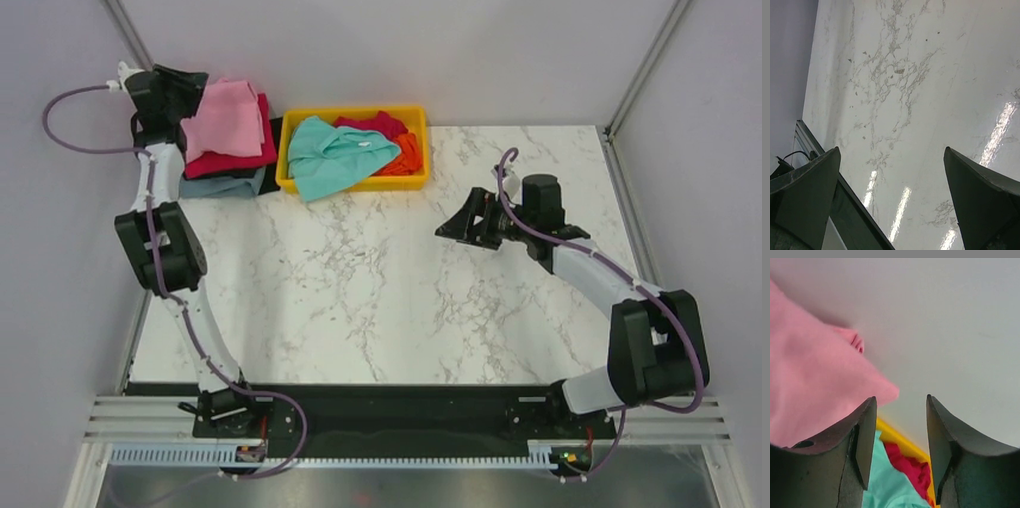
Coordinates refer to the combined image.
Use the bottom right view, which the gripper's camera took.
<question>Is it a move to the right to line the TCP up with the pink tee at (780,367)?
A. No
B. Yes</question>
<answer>A</answer>
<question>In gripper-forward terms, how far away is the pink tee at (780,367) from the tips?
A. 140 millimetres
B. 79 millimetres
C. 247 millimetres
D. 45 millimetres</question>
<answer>D</answer>
